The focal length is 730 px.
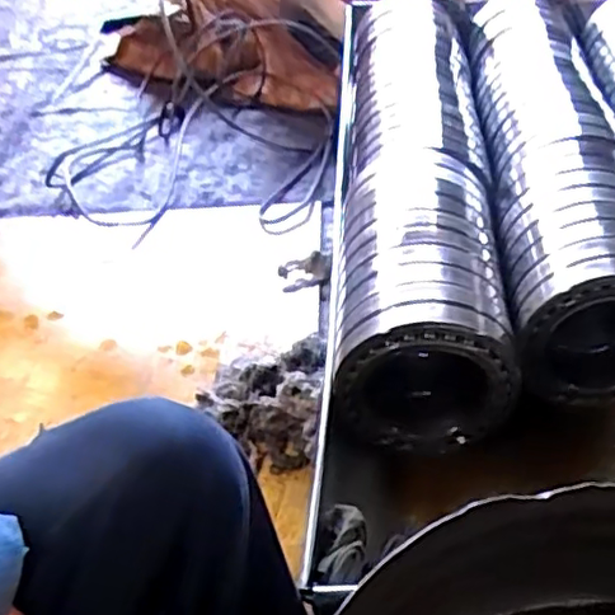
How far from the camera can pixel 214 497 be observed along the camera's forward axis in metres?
0.471

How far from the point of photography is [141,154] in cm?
186.7

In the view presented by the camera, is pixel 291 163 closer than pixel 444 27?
No

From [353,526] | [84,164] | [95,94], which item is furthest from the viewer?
[95,94]

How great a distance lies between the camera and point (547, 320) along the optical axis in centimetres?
79.4

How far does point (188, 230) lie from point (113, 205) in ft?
0.740

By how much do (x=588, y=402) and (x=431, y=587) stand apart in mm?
425

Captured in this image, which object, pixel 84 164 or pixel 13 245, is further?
pixel 84 164

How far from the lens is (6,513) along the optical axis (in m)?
0.435

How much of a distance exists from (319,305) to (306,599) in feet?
2.245

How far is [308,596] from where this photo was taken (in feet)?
2.088

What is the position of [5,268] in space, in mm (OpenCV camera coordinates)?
(-571, -62, 1565)

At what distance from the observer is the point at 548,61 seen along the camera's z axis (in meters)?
1.190

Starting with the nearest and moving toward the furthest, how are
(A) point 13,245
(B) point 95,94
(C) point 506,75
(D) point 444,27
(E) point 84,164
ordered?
(C) point 506,75, (D) point 444,27, (A) point 13,245, (E) point 84,164, (B) point 95,94

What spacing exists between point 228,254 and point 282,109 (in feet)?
2.046

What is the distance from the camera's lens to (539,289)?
2.673ft

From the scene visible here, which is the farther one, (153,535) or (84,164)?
(84,164)

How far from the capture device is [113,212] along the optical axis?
163.5 cm

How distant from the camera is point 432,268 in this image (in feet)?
2.623

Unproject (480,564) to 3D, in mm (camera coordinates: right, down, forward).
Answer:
(136, 202, 539)

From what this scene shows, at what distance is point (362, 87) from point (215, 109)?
62.1 cm

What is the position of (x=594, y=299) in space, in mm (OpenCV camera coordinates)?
(314, -10, 767)

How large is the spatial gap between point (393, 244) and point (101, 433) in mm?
482
